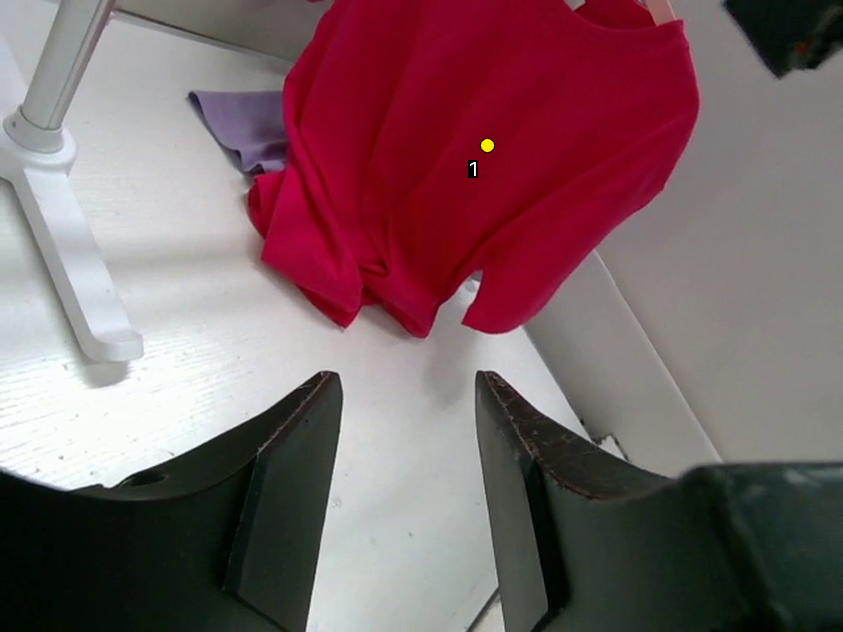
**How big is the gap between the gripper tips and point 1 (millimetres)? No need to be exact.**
431 mm from the fingertips.

